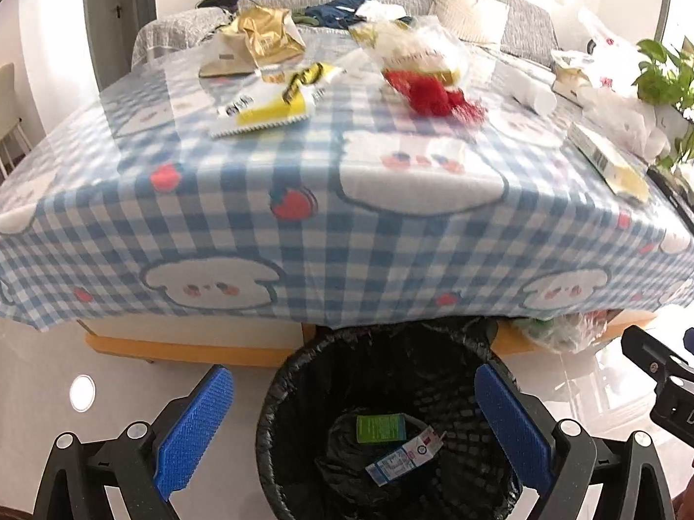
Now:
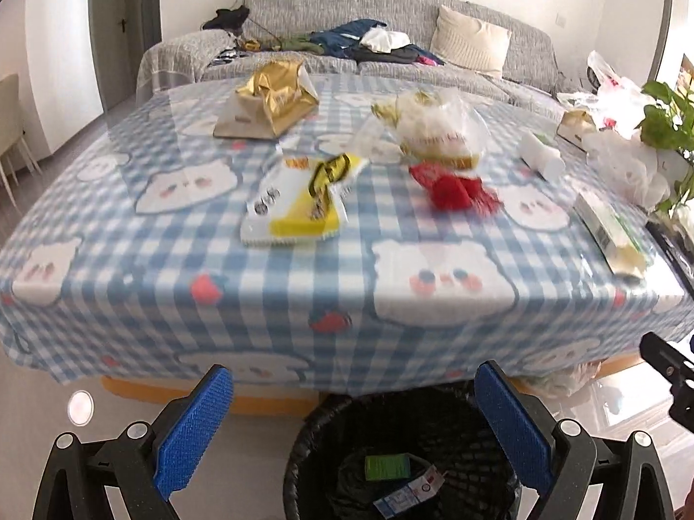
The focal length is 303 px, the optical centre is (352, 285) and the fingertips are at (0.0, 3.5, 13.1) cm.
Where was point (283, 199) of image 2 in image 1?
[255, 103]
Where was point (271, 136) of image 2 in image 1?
[253, 69]
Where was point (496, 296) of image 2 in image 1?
[481, 180]
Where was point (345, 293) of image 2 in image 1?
[307, 166]
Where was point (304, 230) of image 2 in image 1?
[270, 115]
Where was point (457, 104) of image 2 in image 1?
[436, 29]
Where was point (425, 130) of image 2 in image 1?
[404, 49]
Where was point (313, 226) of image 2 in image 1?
[277, 109]
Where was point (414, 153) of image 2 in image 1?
[393, 70]
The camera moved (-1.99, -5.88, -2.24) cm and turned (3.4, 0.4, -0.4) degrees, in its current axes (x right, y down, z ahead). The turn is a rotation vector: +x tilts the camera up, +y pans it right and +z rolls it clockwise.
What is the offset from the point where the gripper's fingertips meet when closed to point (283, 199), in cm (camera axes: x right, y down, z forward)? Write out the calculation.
Match in image 1: (255, 103)
Lens distortion: too large to triangulate
Depth ≈ 21.3 cm
Right of the camera ≈ -5.1 cm
Down from the camera ≈ -6.4 cm
From the fingertips = (right, down, depth) − fingertips = (-5.1, -6.4, 21.3) − (0.0, 3.5, 13.1) = (-5.1, -9.9, 8.2) cm
If I closed now, would that point be between the fingertips? no
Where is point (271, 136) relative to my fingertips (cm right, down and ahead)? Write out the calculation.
Match in image 1: (253, 69)
Lens distortion: too large to triangulate
Depth ≈ 28.7 cm
Right of the camera ≈ -8.7 cm
Down from the camera ≈ -16.0 cm
From the fingertips = (right, down, depth) − fingertips = (-8.7, -16.0, 28.7) − (0.0, 3.5, 13.1) = (-8.7, -19.5, 15.6) cm
If I closed now, would that point be between the fingertips? no
